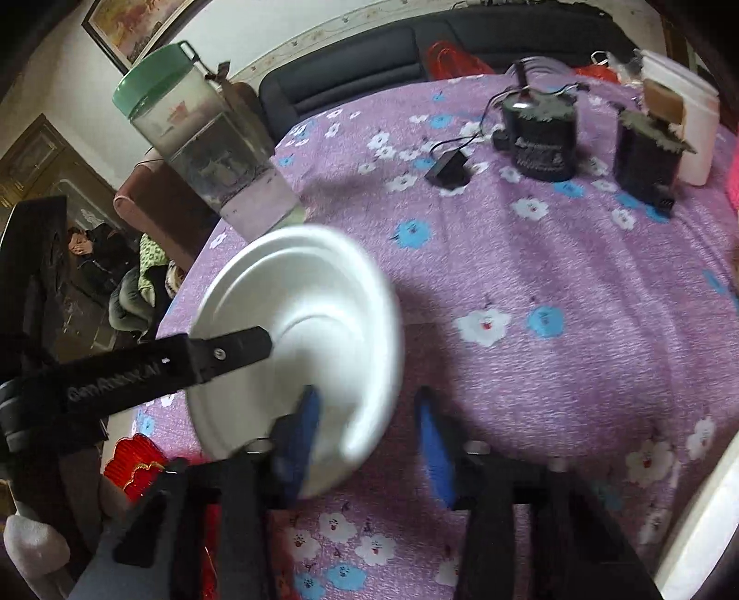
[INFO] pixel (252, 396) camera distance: 6 in.
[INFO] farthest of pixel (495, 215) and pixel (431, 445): Pixel (495, 215).
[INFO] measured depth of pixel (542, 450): 4 in.
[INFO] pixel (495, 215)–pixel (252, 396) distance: 8 in.
